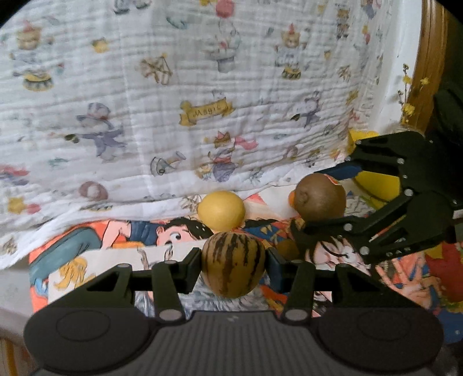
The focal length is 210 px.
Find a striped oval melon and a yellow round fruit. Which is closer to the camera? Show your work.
Striped oval melon: pixel (232, 259), depth ≈ 13.0 cm
Yellow round fruit: pixel (220, 210), depth ≈ 27.2 cm
Compare the depths: 13.0 < 27.2
Closer to the camera: striped oval melon
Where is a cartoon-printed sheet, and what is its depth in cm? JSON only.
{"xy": [407, 277], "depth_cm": 23.6}
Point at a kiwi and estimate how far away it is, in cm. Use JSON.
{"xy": [319, 196], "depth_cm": 18.5}
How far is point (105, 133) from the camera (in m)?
0.197
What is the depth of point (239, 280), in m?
0.130
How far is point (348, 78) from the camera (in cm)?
30.5
